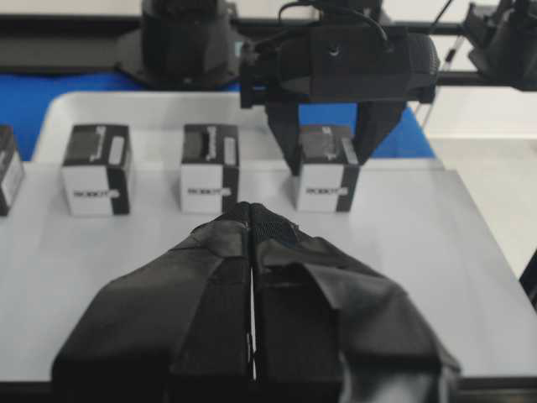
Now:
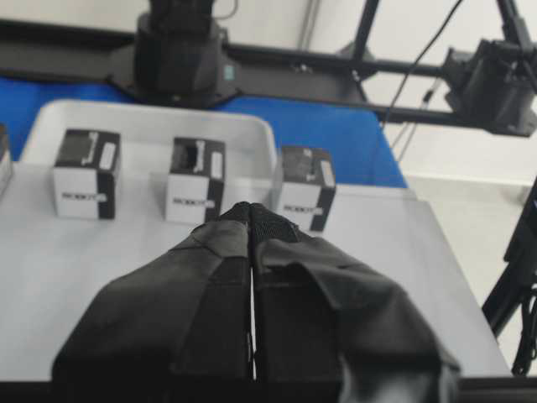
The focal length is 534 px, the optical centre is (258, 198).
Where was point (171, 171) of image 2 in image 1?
[183, 161]
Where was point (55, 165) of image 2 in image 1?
[64, 164]
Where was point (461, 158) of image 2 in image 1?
[489, 117]
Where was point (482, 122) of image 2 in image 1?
[510, 80]
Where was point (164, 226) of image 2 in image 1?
[180, 217]
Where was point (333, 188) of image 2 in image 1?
[357, 166]
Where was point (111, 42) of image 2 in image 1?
[117, 28]
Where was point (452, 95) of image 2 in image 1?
[476, 52]
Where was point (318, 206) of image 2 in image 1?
[342, 185]
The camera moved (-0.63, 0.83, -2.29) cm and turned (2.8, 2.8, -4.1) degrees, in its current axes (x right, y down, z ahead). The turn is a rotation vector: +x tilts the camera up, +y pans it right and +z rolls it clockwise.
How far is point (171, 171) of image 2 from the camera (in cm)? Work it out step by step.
In image 1: (183, 161)
Lens distortion: small
Corrected for the turn = (183, 161) rotated by (-2.8, -2.8, 4.1) degrees = (158, 181)
Shift in x = 158 − 171 = -13 px
Pixels from centre = 158 − 258 = -100 px
Depth = (focal length × move right − pixels from centre × move ahead) ÷ shift = (534 × (-0.63) − (-100) × (-2.29)) ÷ (-13) = (-336.42 − 229) ÷ (-13) = -565.42 ÷ (-13) = 43.5 cm
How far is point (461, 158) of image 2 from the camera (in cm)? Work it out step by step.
In image 1: (489, 117)
Lens distortion: small
Corrected for the turn = (489, 117) rotated by (-2.8, -2.8, 4.1) degrees = (462, 160)
Shift in y = 160 − 158 = 2 px, too small to triangulate
Depth ≈ 205.1 cm
